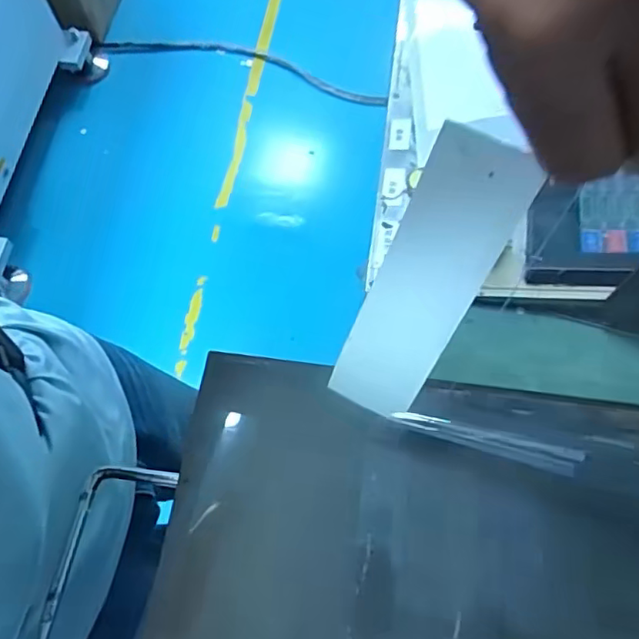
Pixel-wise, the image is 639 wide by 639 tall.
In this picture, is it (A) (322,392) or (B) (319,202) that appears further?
(B) (319,202)

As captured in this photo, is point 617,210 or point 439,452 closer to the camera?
point 439,452

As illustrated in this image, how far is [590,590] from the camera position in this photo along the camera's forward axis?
0.906 feet

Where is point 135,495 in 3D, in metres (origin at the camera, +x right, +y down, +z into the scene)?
(-0.159, 0.152, 0.501)

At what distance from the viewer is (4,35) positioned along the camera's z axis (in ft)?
4.356

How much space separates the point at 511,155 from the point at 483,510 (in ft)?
0.609

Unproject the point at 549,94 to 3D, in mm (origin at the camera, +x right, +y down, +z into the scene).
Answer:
(49, -48, 123)

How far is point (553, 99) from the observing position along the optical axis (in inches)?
4.90

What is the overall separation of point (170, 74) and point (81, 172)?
419 millimetres

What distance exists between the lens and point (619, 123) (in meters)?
0.127

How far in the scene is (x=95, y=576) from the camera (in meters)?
0.448

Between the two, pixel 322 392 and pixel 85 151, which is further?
pixel 85 151

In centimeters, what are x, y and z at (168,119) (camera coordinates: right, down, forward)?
(-45.3, -60.1, 174.3)

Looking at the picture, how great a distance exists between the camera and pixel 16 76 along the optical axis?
144.0cm

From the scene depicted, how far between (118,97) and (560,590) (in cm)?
184.0

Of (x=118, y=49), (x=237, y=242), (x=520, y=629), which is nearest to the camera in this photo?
(x=520, y=629)

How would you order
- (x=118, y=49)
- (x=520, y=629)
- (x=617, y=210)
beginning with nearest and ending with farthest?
(x=520, y=629)
(x=617, y=210)
(x=118, y=49)

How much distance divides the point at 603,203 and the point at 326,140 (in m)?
1.314

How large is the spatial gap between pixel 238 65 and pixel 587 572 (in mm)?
1782

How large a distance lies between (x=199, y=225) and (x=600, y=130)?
155.1 centimetres

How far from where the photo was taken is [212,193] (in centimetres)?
164.8

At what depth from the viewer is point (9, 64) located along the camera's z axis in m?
1.390

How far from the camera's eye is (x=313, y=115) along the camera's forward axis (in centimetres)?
171.4
